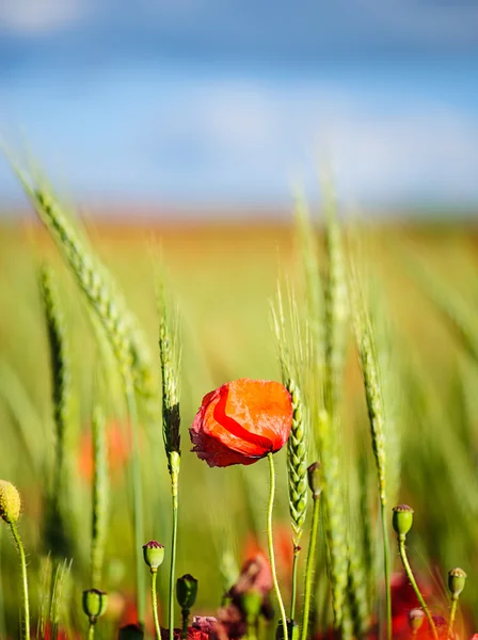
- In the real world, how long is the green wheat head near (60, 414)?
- 13.2 cm
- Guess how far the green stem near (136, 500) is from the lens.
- 49.0 cm
